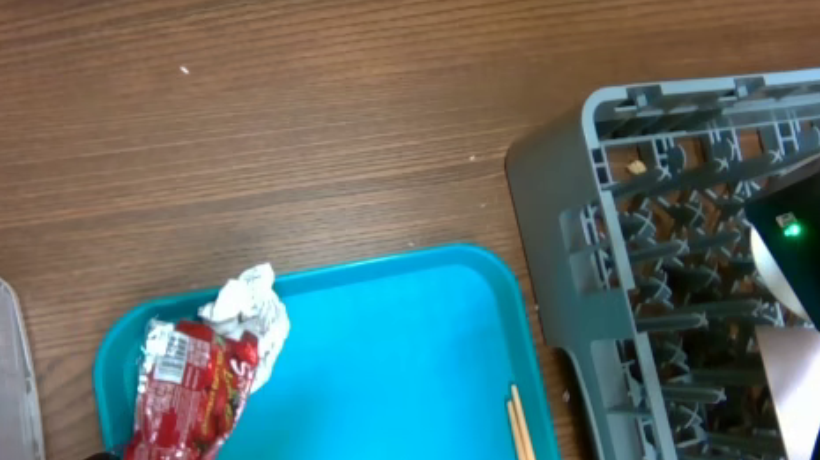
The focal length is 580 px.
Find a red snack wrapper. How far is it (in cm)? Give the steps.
Location: (200, 367)
Edge pixels: (136, 419), (226, 437)
Apparent size = sqrt((226 - 136)^2 + (437 - 419)^2) = 92 px
Real size ≈ 5.7 cm
Distance = focal length * real size / apparent size = 580 * 5.7 / 92 = 35.9 cm
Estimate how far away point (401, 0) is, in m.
0.475
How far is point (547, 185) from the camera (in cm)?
43.3
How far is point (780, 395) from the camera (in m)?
0.394
